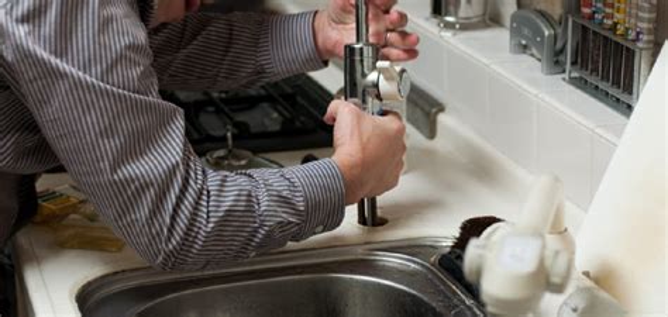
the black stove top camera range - 9.2ft.
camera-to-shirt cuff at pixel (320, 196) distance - 7.2ft.
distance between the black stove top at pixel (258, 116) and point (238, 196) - 2.2ft.
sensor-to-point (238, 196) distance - 7.0ft.
